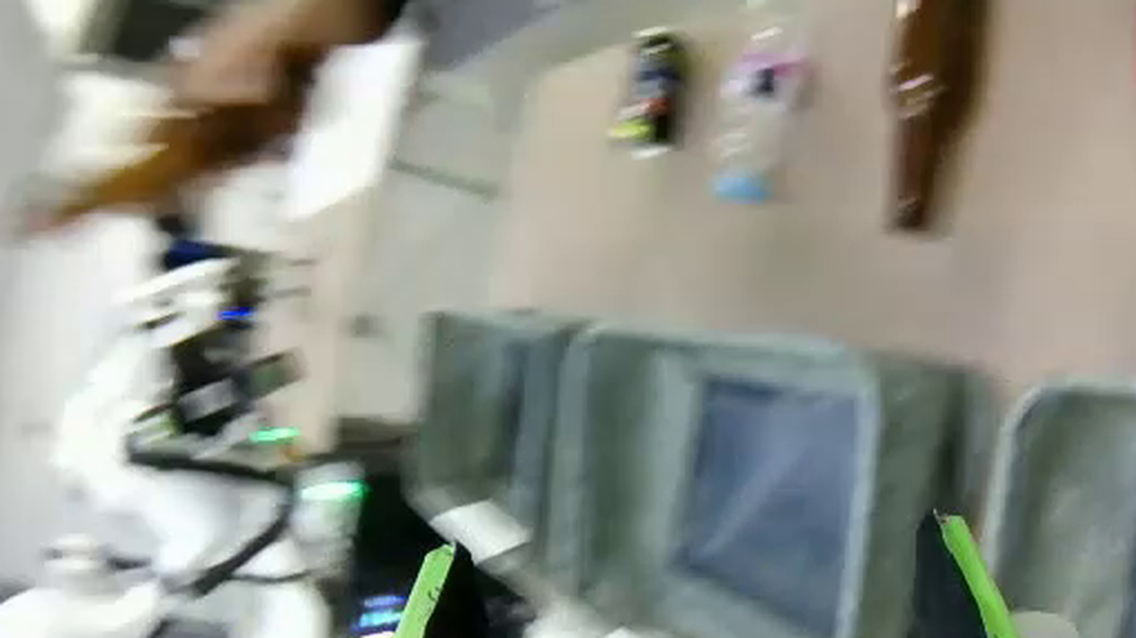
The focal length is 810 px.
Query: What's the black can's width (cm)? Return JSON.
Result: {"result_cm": 5.1}
